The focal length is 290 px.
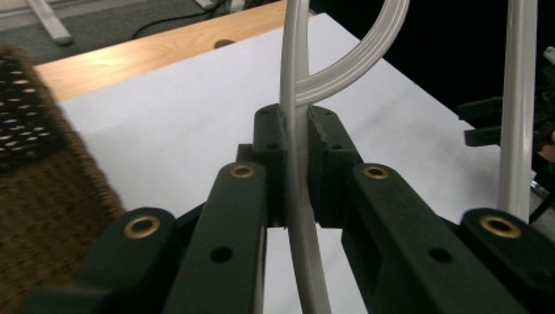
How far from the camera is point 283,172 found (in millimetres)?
88

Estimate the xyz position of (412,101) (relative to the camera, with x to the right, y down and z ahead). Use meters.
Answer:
(0.249, -0.103, 0.520)

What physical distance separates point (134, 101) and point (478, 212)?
398mm

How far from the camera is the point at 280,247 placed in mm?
311

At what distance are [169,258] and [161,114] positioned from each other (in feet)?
1.14

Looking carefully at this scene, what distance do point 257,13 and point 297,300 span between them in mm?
545

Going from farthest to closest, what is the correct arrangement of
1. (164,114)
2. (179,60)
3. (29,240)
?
(179,60)
(164,114)
(29,240)

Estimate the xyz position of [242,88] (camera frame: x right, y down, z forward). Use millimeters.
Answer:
(-53, -105, 434)

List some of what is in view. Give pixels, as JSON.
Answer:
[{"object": "hanger", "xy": [297, 131]}]

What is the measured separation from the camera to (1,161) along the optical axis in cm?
28.4

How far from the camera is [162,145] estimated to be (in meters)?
0.35

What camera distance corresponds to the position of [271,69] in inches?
18.63

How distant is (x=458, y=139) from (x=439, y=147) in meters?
0.06

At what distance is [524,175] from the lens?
0.342 ft

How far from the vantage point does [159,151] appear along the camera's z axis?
1.121ft

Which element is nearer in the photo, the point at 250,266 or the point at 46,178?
the point at 250,266

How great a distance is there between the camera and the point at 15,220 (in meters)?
0.26

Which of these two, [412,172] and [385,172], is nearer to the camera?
[385,172]
